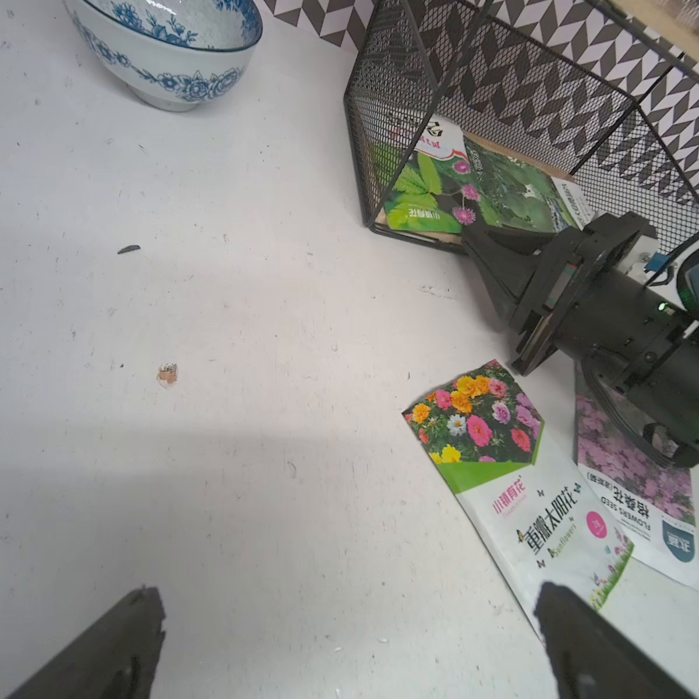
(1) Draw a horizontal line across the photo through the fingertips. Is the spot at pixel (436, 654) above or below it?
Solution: below
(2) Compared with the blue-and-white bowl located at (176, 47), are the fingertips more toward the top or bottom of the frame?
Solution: bottom
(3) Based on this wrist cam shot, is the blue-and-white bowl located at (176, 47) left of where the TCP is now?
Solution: yep
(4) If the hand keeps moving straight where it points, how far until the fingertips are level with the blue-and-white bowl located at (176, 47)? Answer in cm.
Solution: about 20.4 centimeters
